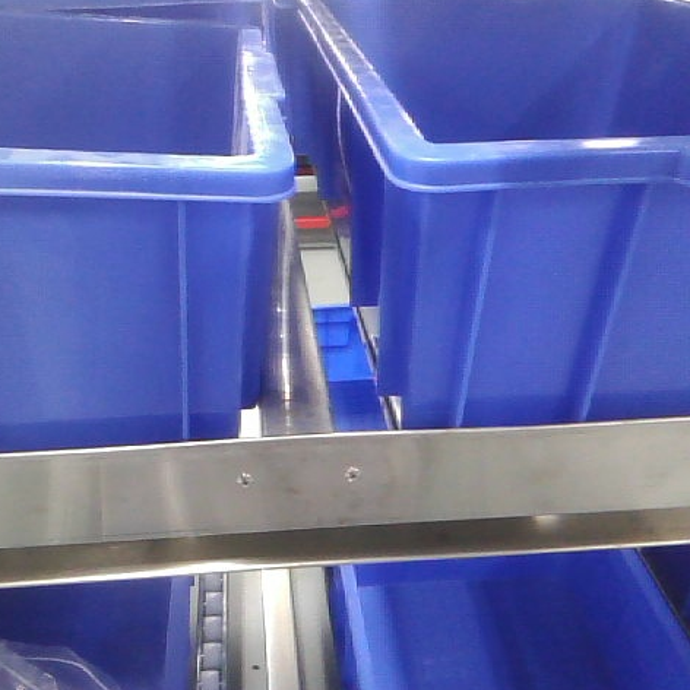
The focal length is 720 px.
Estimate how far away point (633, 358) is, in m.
0.38
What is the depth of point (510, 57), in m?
0.73
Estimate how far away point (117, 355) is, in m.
0.35
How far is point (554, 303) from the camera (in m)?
0.35
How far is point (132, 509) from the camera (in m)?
0.39
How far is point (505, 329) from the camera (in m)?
0.36
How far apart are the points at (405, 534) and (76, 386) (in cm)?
21.7
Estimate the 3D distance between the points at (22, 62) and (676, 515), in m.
0.58
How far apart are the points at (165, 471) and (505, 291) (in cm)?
19.3
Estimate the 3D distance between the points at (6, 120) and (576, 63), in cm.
55.6
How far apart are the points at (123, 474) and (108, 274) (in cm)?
10.8
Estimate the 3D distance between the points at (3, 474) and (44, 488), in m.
0.02
